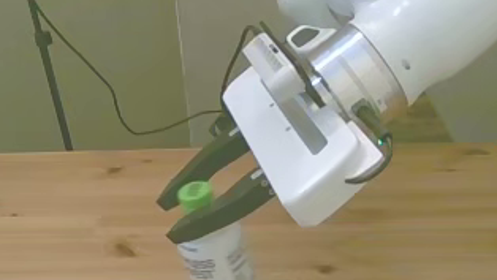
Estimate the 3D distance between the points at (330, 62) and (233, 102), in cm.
11.9
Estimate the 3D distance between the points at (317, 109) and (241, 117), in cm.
8.2
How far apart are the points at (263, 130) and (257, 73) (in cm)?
8.6
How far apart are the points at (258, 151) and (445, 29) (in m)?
0.171
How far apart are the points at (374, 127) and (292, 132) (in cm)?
6.7
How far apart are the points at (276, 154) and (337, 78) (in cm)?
7.6
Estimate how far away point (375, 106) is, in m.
0.486
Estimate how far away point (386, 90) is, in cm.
48.1
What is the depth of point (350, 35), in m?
0.486
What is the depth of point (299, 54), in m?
0.519
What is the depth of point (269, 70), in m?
0.572
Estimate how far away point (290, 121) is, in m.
0.509
